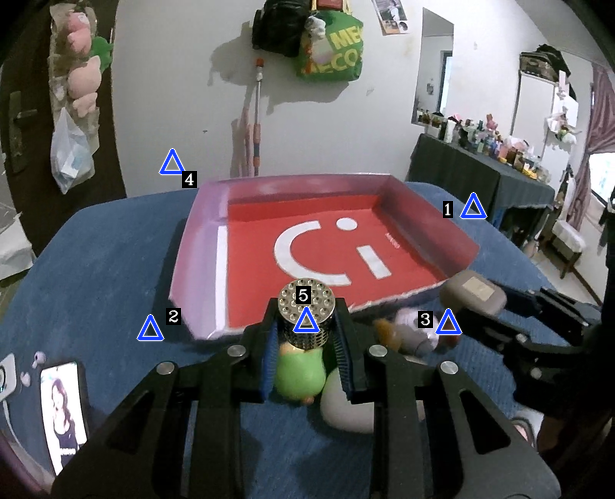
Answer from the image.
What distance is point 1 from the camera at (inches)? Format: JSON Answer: {"answer_in": 40.1}
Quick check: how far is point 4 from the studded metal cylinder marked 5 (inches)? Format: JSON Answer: {"answer_in": 51.5}
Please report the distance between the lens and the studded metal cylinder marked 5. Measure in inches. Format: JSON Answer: {"answer_in": 3.9}
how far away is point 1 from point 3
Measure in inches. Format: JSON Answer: {"answer_in": 44.9}
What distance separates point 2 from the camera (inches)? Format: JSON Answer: {"answer_in": 7.6}
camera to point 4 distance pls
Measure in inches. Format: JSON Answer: {"answer_in": 42.4}
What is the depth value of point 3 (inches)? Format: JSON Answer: {"answer_in": 8.0}
